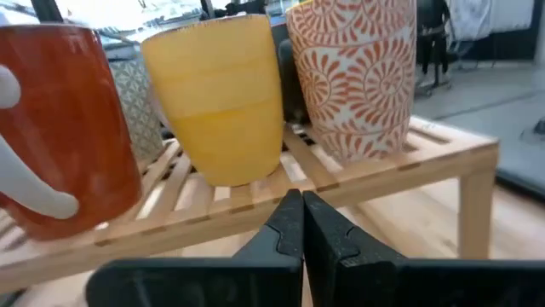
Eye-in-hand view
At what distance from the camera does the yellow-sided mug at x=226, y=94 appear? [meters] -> Estimated at 0.164 meters.
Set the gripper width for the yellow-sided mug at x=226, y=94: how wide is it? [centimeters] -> Approximately 7.9 centimeters.
